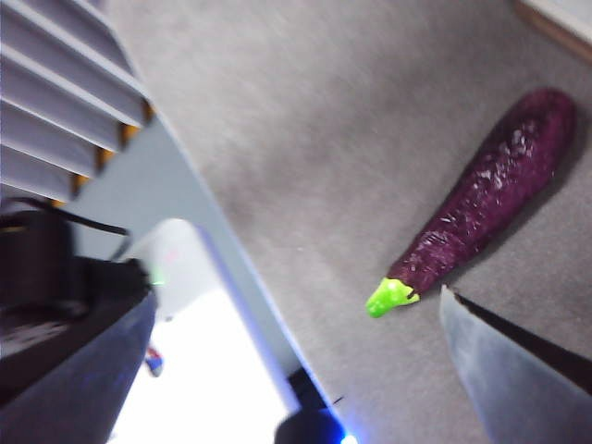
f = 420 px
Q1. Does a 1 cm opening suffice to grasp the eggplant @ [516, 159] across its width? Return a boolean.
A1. False

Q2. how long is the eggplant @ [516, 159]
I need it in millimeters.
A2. Best guess, 148 mm.

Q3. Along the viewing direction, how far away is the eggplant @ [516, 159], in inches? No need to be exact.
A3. It's 9 in away.

